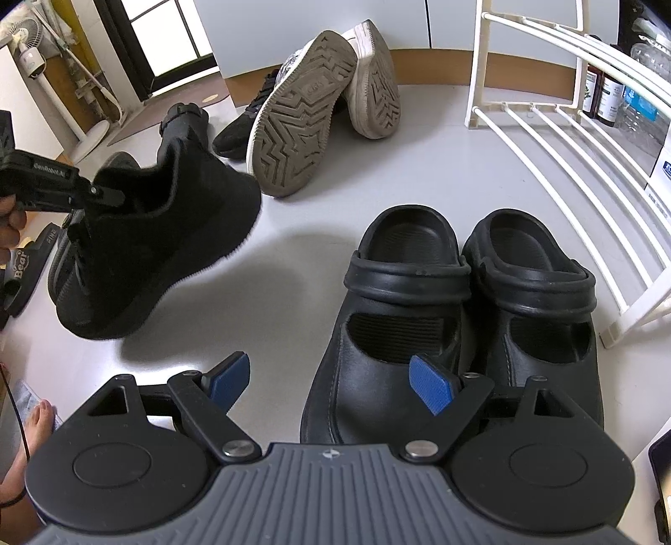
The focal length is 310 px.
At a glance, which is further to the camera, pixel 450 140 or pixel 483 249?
pixel 450 140

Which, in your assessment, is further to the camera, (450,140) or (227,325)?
(450,140)

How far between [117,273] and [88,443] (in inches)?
8.65

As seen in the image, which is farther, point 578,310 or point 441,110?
point 441,110

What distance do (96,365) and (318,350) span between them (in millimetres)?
306

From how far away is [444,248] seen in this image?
0.813 feet

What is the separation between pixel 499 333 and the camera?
6.96 inches

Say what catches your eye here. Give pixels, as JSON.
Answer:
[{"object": "white wire rack", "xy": [566, 147]}, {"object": "slipper", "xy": [25, 268]}]

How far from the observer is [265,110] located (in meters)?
0.338

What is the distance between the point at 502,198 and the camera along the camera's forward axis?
34.1 cm

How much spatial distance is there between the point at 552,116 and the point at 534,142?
147mm

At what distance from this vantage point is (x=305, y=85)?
36.0 cm

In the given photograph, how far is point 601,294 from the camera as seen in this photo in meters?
0.243

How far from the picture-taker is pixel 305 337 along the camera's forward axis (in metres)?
0.286

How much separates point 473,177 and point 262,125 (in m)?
0.282

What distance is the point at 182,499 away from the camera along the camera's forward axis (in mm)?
40

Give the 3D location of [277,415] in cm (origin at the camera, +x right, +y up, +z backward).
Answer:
(-4.8, -11.1, -24.9)

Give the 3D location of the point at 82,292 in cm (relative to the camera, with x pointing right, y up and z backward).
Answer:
(-23.1, -0.7, -22.0)
